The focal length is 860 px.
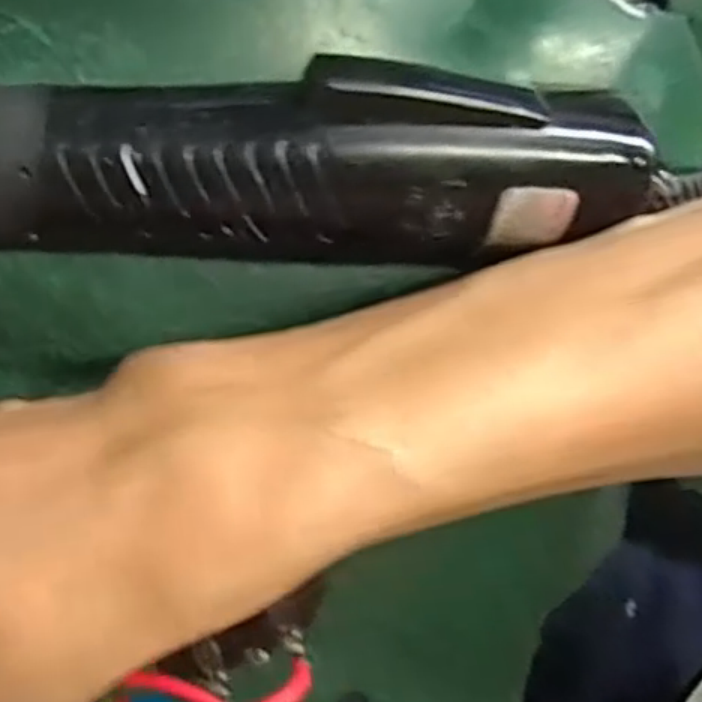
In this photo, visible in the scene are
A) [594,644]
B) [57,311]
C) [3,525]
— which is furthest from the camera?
[594,644]

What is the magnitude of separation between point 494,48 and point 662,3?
4.6 cm

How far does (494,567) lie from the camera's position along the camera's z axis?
0.849ft

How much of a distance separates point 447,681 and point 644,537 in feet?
0.708

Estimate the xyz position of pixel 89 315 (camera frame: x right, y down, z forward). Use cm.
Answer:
(-6.8, -0.9, 21.5)

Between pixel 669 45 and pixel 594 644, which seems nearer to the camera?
pixel 669 45

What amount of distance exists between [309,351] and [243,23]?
0.309ft

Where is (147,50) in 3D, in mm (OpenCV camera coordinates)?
(-51, -76, 207)

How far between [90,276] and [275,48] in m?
0.076

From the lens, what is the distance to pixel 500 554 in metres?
0.259

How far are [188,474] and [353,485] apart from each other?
0.028 meters

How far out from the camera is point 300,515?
148 mm

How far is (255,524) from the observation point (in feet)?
0.479

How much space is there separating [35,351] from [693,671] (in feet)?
1.043

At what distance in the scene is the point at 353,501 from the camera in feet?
0.498

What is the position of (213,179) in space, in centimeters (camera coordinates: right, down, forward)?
(-3.0, -3.7, 18.0)

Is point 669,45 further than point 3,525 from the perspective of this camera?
Yes

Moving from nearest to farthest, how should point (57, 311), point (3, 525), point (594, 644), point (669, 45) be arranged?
point (3, 525) → point (57, 311) → point (669, 45) → point (594, 644)

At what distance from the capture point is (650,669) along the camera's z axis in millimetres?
412

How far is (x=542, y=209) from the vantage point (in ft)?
0.655

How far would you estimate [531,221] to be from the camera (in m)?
0.201

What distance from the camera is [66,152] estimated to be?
0.564 feet
